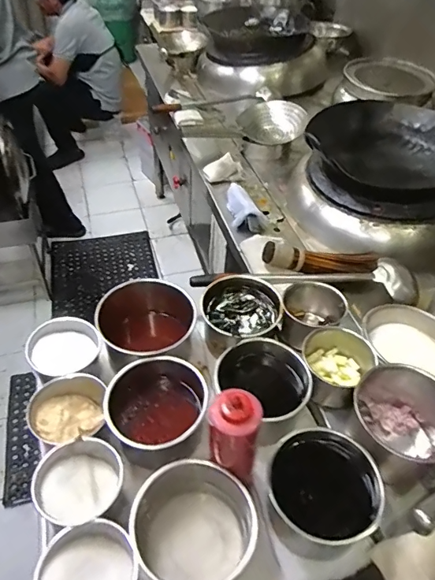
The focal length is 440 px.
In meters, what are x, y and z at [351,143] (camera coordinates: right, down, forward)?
(0.373, -0.408, 1.223)

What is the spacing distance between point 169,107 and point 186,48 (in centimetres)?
63.6

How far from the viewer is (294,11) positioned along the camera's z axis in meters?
1.970

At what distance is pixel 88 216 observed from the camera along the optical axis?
96.73 inches

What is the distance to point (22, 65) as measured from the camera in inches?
67.53

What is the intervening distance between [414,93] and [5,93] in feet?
5.180

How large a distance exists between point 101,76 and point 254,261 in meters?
2.122

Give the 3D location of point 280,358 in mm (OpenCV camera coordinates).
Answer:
(109, 118, 757)

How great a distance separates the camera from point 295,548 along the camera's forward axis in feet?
2.056

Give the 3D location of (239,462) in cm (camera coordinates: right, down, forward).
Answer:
(3.2, 25.2, 64.2)

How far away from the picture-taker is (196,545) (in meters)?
0.608

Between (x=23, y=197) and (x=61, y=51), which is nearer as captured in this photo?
(x=23, y=197)

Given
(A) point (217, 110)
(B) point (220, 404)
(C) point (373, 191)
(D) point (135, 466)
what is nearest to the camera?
(B) point (220, 404)

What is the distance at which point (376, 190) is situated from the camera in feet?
3.571

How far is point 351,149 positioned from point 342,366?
2.218 ft

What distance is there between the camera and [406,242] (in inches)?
42.88

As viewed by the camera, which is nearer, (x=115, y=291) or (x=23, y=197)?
(x=115, y=291)

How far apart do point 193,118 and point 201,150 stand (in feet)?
0.453

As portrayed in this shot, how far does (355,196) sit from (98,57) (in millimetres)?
1999

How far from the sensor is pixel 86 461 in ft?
2.205

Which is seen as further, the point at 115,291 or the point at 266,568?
the point at 115,291

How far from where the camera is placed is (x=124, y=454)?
0.698 meters

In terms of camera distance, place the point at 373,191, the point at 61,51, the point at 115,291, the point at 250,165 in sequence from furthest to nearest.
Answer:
the point at 61,51 > the point at 250,165 > the point at 373,191 > the point at 115,291
